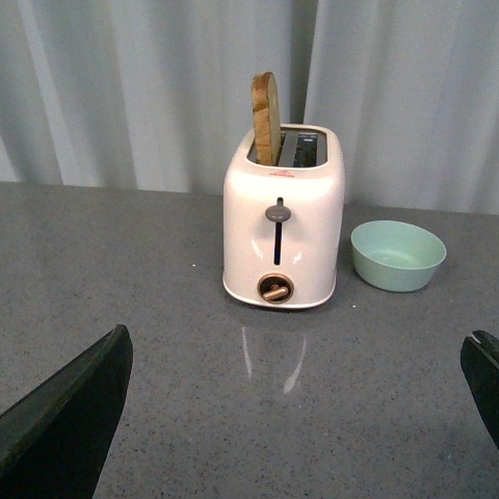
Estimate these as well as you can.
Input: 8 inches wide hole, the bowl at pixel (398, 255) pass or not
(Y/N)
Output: Y
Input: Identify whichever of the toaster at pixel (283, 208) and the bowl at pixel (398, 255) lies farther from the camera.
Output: I think the bowl.
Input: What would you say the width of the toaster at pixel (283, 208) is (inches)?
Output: About 4.8 inches across.
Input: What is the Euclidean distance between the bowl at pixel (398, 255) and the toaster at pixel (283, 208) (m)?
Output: That's roughly 0.270 metres.
